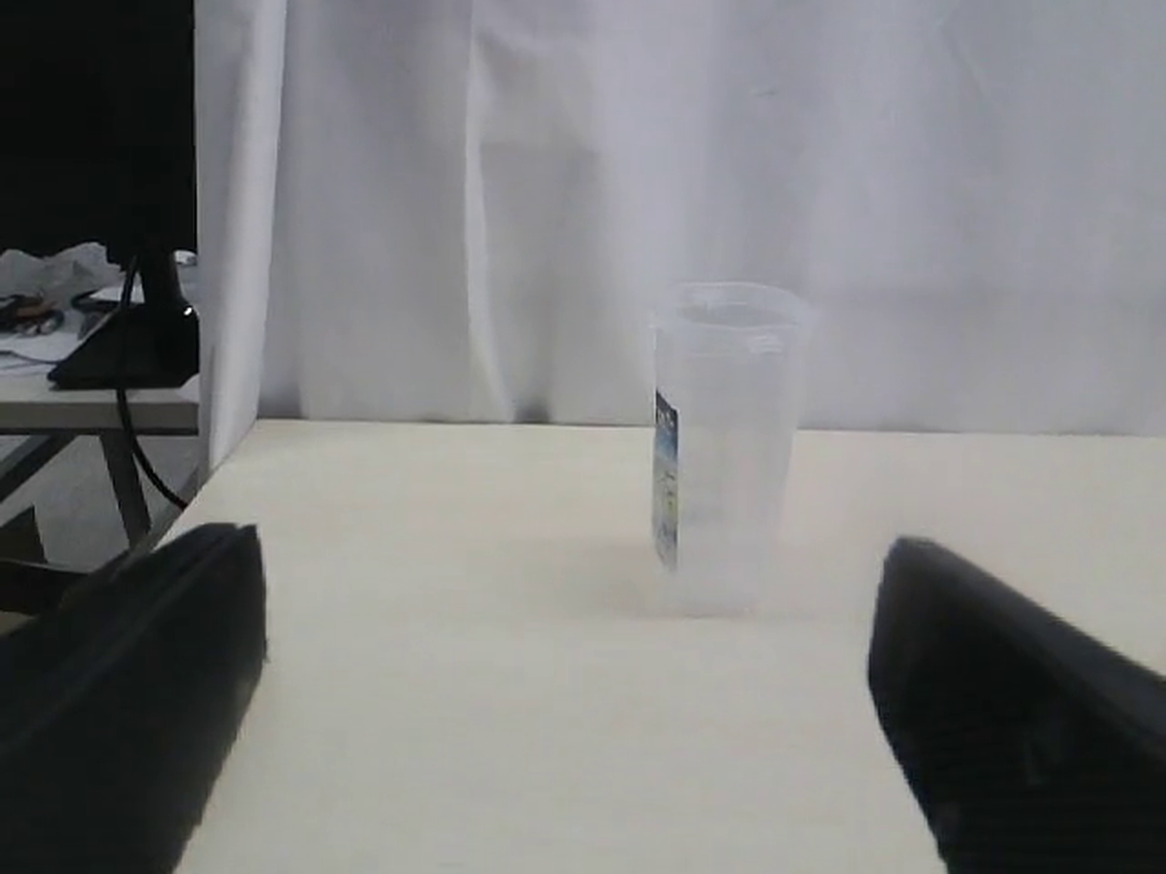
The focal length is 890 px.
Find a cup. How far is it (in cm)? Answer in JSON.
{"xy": [731, 337], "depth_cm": 41.6}
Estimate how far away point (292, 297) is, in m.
0.666
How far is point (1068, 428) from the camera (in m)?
0.710
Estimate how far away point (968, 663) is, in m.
0.087
